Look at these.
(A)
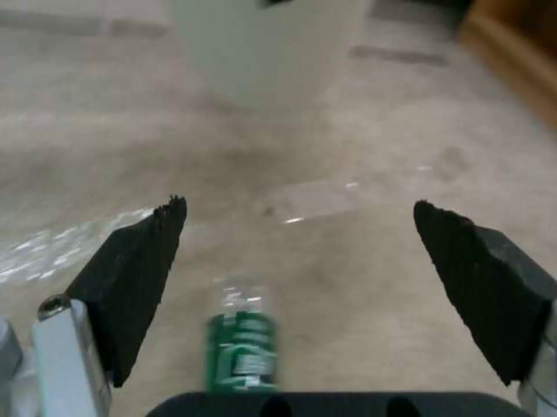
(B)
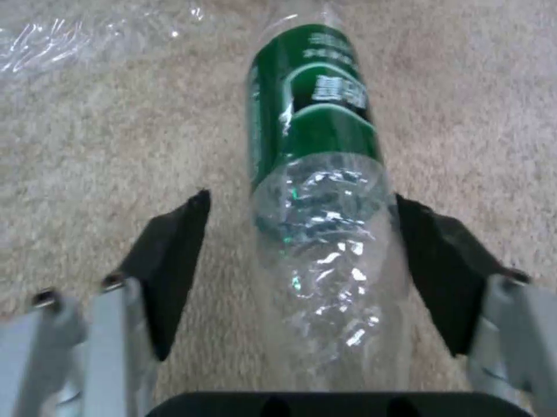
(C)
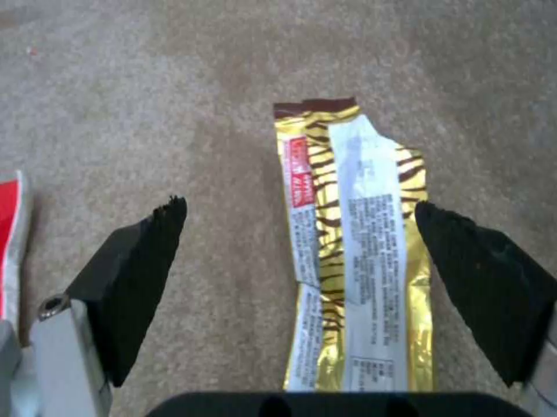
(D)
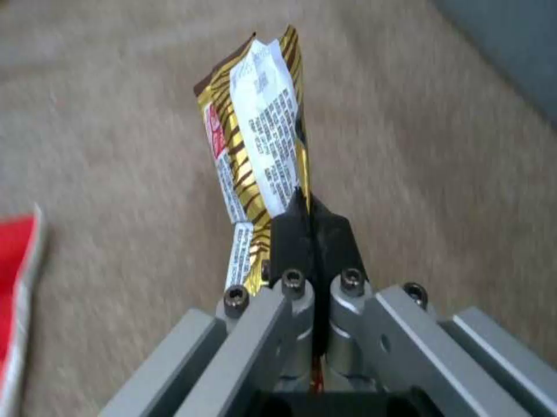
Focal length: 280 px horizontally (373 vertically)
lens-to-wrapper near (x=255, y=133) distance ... 149 mm.
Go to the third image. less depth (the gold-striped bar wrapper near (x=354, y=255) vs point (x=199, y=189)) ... The gold-striped bar wrapper near (x=354, y=255).
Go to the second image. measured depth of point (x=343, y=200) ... 106 mm.
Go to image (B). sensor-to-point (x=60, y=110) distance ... 181 mm.
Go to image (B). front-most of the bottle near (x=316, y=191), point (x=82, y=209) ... The bottle near (x=316, y=191).
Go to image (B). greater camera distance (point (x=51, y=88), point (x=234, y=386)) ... Point (x=51, y=88).
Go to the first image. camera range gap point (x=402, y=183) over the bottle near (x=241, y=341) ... 231 mm.
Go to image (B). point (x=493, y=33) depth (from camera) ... 255 mm.
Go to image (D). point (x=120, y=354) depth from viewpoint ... 197 mm.
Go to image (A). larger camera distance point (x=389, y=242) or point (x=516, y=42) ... Point (x=516, y=42).
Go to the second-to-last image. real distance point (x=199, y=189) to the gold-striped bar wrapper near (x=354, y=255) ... 126 mm.
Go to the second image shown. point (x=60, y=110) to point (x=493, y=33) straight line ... 353 mm.
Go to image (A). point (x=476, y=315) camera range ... 90 mm.
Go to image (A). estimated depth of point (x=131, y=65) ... 455 mm.
